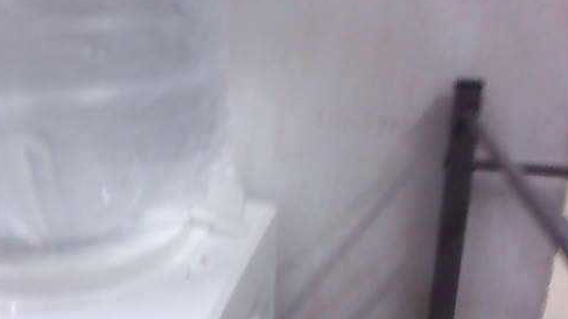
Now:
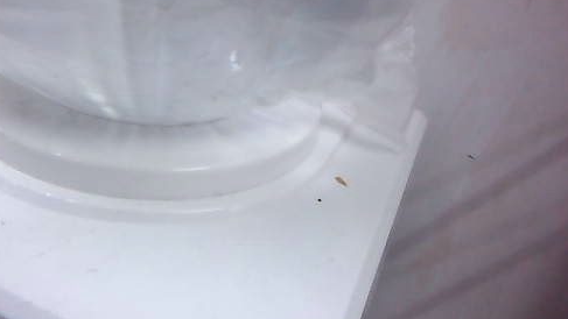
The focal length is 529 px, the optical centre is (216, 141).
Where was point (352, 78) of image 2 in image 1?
[194, 191]
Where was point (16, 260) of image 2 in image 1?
out of view
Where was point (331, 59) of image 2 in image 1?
[170, 183]
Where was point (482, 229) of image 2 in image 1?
[341, 285]
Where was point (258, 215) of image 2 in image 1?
[143, 293]
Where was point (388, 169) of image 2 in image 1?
[239, 248]
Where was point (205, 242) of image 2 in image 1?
[106, 316]
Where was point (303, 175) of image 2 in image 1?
[177, 261]
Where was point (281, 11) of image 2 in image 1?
[127, 162]
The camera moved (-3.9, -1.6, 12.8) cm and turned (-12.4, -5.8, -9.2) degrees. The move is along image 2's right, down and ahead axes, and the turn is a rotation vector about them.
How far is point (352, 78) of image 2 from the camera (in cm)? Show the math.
Match in image 1: (194, 191)
Lens distortion: small
Without the rotation = (194, 191) rotated by (12.4, 5.8, 9.2) degrees = (249, 77)
Disparity in x = 249 − 352 = -103 px
Pixels from centre = 249 − 216 = 33 px
Depth = (focal length × move right − pixels from centre × move ahead) / disparity = (529 × (-3.9) − 33 × 12.8) / (-103) = (-2063.1 − 422.4) / (-103) = -2485.5 / (-103) = 24.1 cm
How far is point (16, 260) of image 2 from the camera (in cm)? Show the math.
Match in image 1: out of view, so can't triangulate
Estimated depth ≈ 19.9 cm
